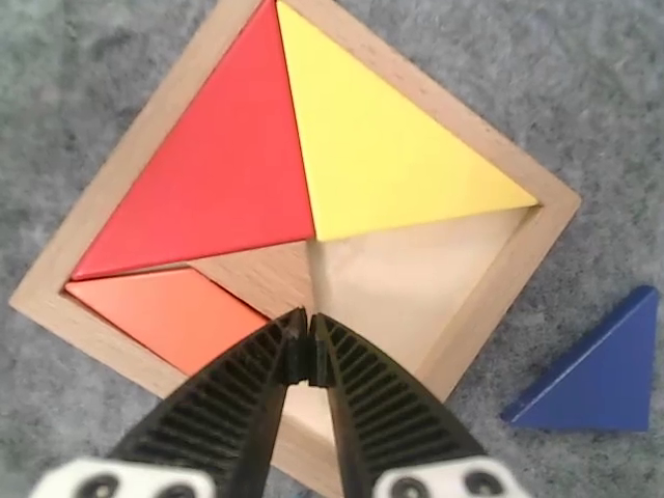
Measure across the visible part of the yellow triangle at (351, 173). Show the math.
True span ≈ 4.7 cm
Edge pixels: (314, 221), (408, 101)
Span in pixels = √((408 − 314)² + (221 − 101)²) = 152 px
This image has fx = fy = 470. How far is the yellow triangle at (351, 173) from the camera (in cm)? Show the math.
Depth = focal length × true span ÷ span in pixels = 470 × 4.7 ÷ 152 = 14.5 cm
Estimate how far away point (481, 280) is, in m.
0.154
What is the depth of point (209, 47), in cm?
13.9
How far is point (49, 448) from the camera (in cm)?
14.9
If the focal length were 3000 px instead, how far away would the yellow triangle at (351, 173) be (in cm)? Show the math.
Depth = focal length × true span ÷ span in pixels = 3000 × 4.7 ÷ 152 = 92.8 cm
